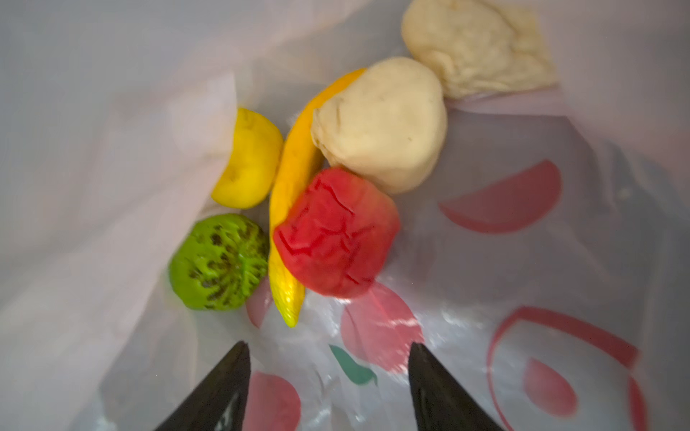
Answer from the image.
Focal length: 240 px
If a caption for this image read 'the bumpy green ball is on the right, the small red fruit @ (336, 231) is on the left', would the caption contain an error?
a) no
b) yes
-> b
Starting at the bumpy green ball in the picture, which direction, right or left, leads horizontally to the small red fruit @ (336, 231)?
a) right
b) left
-> a
If this photo were rotated 180 degrees, which would then sit nearer the bottom edge, the yellow lumpy fruit @ (248, 158) or the bumpy green ball?
a) the yellow lumpy fruit
b) the bumpy green ball
-> a
